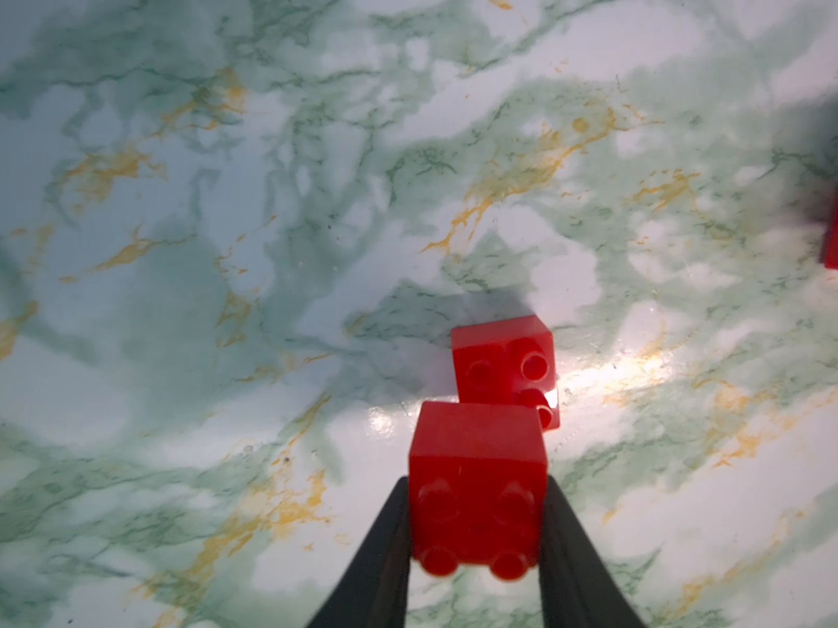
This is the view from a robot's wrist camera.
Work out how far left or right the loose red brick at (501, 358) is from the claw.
right by 10mm

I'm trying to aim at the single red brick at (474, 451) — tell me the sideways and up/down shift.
right by 1mm, then up by 19mm

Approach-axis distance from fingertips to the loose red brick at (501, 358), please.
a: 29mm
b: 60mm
a

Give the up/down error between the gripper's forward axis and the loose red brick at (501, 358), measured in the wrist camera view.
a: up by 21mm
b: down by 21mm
a

